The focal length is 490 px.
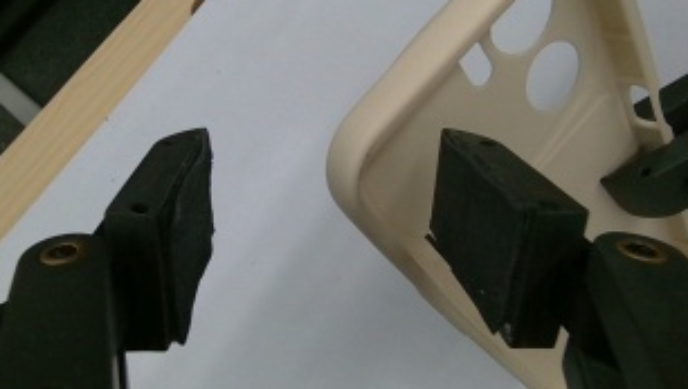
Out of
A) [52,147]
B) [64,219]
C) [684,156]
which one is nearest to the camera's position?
[684,156]

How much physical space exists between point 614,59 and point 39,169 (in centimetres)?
42.5

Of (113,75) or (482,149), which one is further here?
(113,75)

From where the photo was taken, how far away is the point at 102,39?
1368mm

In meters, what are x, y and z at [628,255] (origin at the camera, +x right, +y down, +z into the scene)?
(0.040, 0.009, 0.075)

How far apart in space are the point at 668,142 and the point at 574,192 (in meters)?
0.029

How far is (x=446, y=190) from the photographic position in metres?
0.096

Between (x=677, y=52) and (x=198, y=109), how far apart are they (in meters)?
0.309

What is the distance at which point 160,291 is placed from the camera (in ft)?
0.246

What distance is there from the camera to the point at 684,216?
18.5 cm

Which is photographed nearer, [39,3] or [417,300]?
[417,300]

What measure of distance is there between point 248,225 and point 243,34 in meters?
0.163

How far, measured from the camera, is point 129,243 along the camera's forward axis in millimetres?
72

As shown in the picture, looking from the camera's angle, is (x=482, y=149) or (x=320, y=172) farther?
(x=320, y=172)

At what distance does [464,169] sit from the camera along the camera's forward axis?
0.089 meters

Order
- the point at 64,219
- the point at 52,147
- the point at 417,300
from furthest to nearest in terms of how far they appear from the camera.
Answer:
1. the point at 52,147
2. the point at 64,219
3. the point at 417,300

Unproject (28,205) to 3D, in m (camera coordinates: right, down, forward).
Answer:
(-0.264, 0.010, 0.382)

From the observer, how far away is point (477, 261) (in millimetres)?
87

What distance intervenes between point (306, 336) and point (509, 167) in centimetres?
21.6

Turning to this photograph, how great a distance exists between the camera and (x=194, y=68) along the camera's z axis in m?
0.375

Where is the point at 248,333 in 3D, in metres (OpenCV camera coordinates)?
(-0.056, 0.081, 0.284)

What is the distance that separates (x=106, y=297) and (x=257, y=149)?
0.278 m

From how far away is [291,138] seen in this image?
1.087ft
